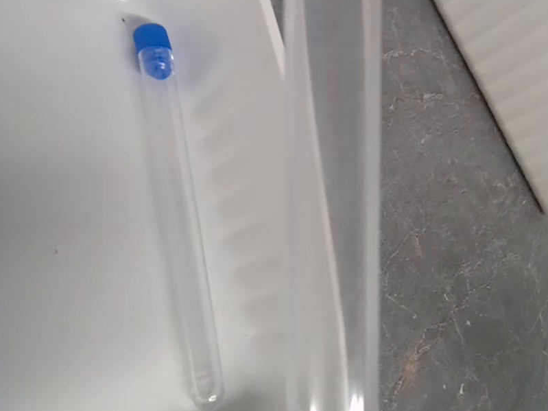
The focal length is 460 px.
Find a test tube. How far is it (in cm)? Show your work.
Pixel: (159, 97)
Opposite edges: (149, 23), (206, 406)
Apparent span = √((206 - 149)² + (406 - 23)²) = 387 px
Actual span ≈ 16.3 cm
Distance from the camera = focal length × actual span / apparent span = 460 × 16.3 / 387 = 19.4 cm
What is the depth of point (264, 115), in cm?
19.6
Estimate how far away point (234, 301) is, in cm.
21.2
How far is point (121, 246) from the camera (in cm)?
18.8
